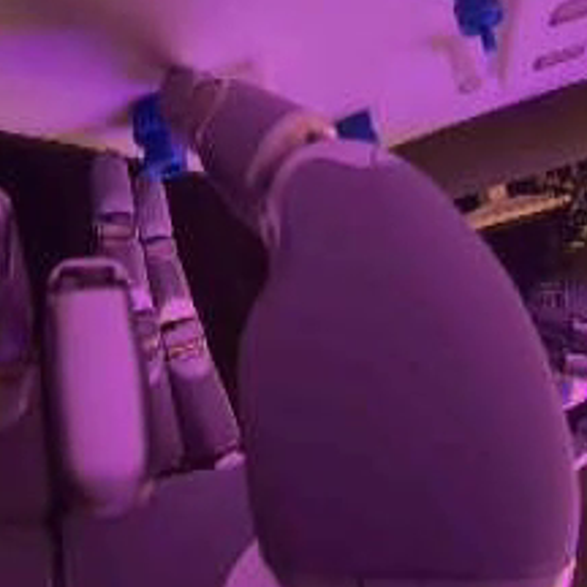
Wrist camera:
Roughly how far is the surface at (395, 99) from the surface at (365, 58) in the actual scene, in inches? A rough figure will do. ~2 inches.
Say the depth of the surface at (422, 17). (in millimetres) ~108 millimetres.
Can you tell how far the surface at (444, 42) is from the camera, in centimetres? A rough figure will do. ~12 centimetres.
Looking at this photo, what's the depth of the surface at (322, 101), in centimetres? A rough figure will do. ~15 centimetres.
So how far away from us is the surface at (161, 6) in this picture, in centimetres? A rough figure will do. ~8 centimetres.
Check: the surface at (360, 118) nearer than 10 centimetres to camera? No.
